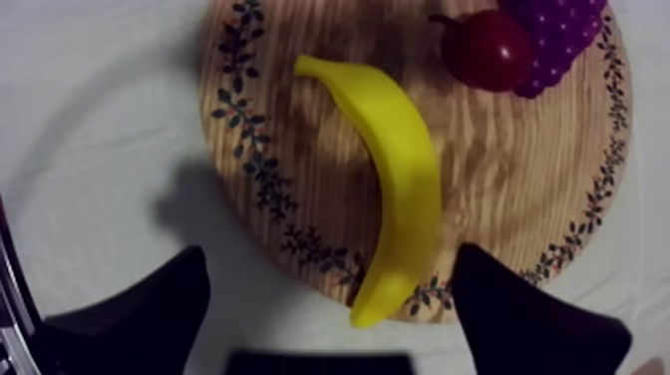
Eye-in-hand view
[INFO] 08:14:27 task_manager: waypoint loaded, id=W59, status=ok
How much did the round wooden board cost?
I can't tell the board's price from a photo.
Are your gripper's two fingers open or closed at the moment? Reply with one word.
Open
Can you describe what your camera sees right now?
A round wooden board with a dark leafy pattern around its edge lies on a pale cloth. On it are a yellow banana, a small dark red fruit and part of a bumpy purple bunch that looks like grapes. Dark gripper fingers show at the bottom of the view.
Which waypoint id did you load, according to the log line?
Waypoint W59
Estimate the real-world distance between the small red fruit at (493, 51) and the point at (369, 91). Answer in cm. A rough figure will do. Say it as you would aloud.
Seven centimetres
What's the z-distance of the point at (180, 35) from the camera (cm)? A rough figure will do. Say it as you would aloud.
Nineteen centimetres
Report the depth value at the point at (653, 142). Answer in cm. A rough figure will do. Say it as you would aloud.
Twenty-six centimetres
